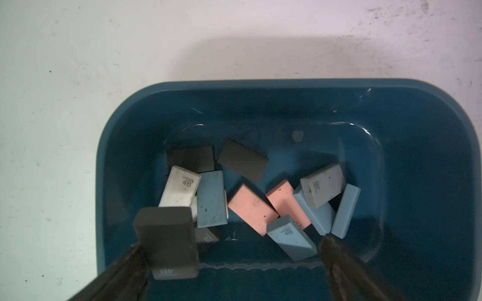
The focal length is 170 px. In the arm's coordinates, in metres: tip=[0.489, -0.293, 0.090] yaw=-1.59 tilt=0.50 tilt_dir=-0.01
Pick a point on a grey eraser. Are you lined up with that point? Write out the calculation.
Grey eraser: at (321, 185)
Going straight down, the gripper lands at: (239, 207)
Offset right in the image ~ 0.073 m
Offset up in the image ~ 0.022 m
Image right, in the arm's axes = (cos(yaw), sin(yaw)) = (cos(-1.59), sin(-1.59)) = (-0.019, -1.000)
Image up, in the arm's axes = (-sin(yaw), cos(yaw)) = (1.000, -0.019)
Move = offset right * image right + offset up * image up = 0.073 * (-0.019, -1.000) + 0.022 * (1.000, -0.019) = (0.021, -0.073) m
Target = tip + move = (0.489, -0.293) + (0.021, -0.073) = (0.510, -0.366) m
Distance to move = sqrt(0.021**2 + (-0.073)**2) = 0.076 m
Lined up (within 0.02 m)? 0.076 >= 0.02, so no
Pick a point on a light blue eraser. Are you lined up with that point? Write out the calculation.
Light blue eraser: at (211, 199)
Going straight down, the gripper lands at: (239, 207)
Offset right in the image ~ -0.024 m
Offset up in the image ~ 0.011 m
Image right, in the arm's axes = (cos(yaw), sin(yaw)) = (cos(-1.59), sin(-1.59)) = (-0.019, -1.000)
Image up, in the arm's axes = (-sin(yaw), cos(yaw)) = (1.000, -0.019)
Move = offset right * image right + offset up * image up = -0.024 * (-0.019, -1.000) + 0.011 * (1.000, -0.019) = (0.011, 0.024) m
Target = tip + move = (0.489, -0.293) + (0.011, 0.024) = (0.500, -0.269) m
Distance to move = sqrt(0.011**2 + 0.024**2) = 0.026 m
Lined up (within 0.02 m)? 0.026 >= 0.02, so no
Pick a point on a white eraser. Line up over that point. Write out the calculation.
White eraser: at (180, 187)
Going straight down, the gripper lands at: (239, 207)
Offset right in the image ~ -0.049 m
Offset up in the image ~ 0.022 m
Image right, in the arm's axes = (cos(yaw), sin(yaw)) = (cos(-1.59), sin(-1.59)) = (-0.019, -1.000)
Image up, in the arm's axes = (-sin(yaw), cos(yaw)) = (1.000, -0.019)
Move = offset right * image right + offset up * image up = -0.049 * (-0.019, -1.000) + 0.022 * (1.000, -0.019) = (0.023, 0.049) m
Target = tip + move = (0.489, -0.293) + (0.023, 0.049) = (0.512, -0.244) m
Distance to move = sqrt(0.023**2 + 0.049**2) = 0.054 m
Lined up before moving (within 0.02 m)? 0.054 >= 0.02, so no
